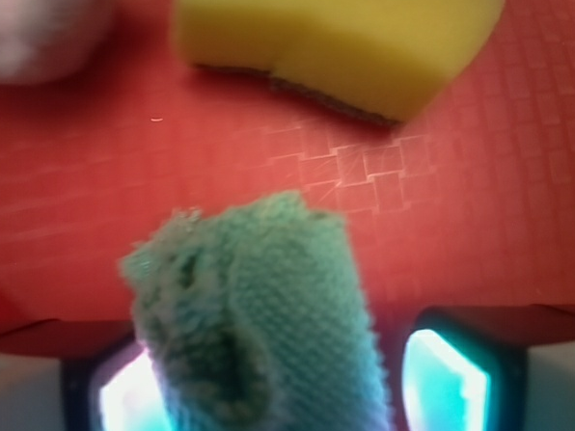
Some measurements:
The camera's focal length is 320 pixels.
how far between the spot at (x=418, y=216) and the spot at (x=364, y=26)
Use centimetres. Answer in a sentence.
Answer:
They're about 4.6 centimeters apart.
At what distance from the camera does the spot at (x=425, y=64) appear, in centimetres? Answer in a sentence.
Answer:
The camera is 5.9 centimeters from the spot at (x=425, y=64).
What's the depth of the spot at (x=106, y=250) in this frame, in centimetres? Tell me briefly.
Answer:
Estimated at 7.6 centimeters.
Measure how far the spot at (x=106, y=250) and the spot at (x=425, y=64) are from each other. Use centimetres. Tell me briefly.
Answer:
roughly 8.2 centimeters
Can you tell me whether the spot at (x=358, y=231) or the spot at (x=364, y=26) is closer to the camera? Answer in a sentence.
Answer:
The spot at (x=364, y=26) is closer to the camera.
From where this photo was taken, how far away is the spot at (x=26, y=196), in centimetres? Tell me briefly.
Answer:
Roughly 7.6 centimeters from the viewpoint.
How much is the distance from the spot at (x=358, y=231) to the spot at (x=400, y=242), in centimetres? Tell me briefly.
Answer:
1.1 centimeters or so.
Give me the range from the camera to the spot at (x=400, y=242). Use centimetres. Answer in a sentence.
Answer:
I'd say 8.0 centimeters.
